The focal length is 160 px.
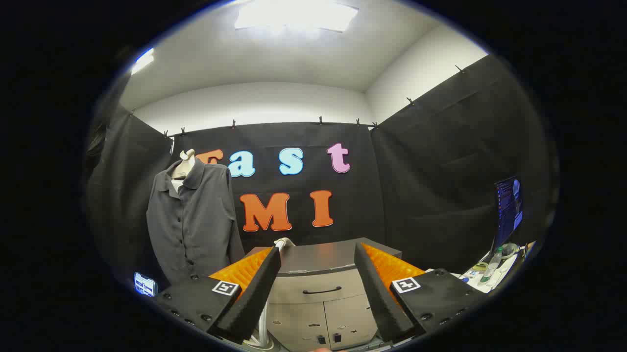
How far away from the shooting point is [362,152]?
4.925 feet

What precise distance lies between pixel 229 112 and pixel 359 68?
2.017m

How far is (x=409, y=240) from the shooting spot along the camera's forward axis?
1.111m

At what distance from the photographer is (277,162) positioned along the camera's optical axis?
1307mm

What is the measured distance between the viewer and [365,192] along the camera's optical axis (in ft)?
4.581

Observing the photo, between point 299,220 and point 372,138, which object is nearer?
point 299,220

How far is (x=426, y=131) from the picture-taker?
37.24 inches

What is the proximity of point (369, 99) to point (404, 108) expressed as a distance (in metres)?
1.402

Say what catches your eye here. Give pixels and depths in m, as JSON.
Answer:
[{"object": "grey cabinet", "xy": [321, 293], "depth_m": 0.433}]

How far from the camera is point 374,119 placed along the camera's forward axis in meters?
2.172

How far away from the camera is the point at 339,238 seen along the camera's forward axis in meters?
1.267

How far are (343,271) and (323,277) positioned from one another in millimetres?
68

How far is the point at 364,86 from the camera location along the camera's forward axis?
2208 mm

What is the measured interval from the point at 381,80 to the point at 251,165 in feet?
7.634

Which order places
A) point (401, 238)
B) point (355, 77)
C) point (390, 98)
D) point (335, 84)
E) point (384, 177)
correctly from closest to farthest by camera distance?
point (401, 238) → point (384, 177) → point (390, 98) → point (355, 77) → point (335, 84)

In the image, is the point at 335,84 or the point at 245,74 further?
the point at 335,84

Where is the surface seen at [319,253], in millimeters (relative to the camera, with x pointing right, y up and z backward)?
(4, -333, -597)

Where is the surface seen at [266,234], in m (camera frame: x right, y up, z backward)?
(-0.414, -0.477, -1.163)
